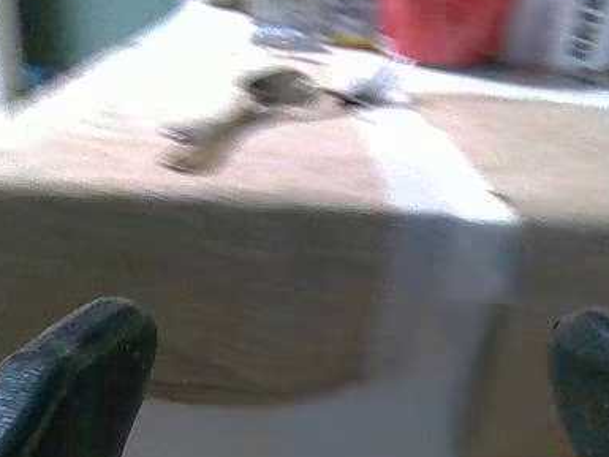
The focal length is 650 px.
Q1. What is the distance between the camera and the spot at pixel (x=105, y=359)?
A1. About 3.2 in

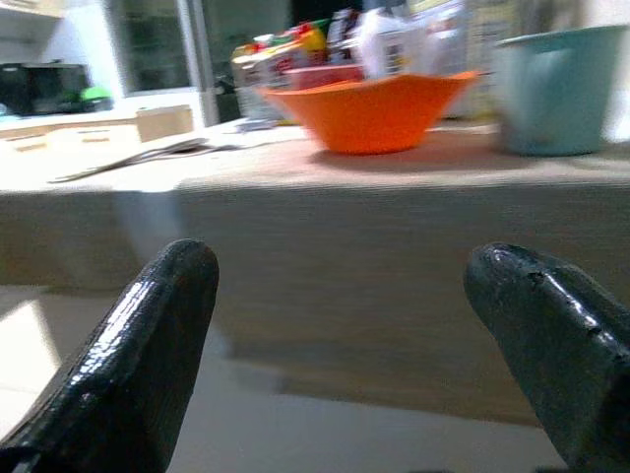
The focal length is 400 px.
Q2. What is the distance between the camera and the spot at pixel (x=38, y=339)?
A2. About 15.3 in

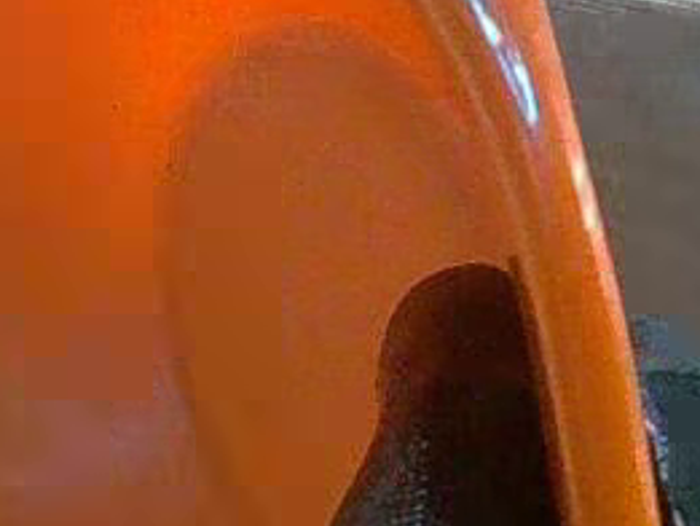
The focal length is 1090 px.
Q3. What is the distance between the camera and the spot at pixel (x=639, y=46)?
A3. About 8.3 in

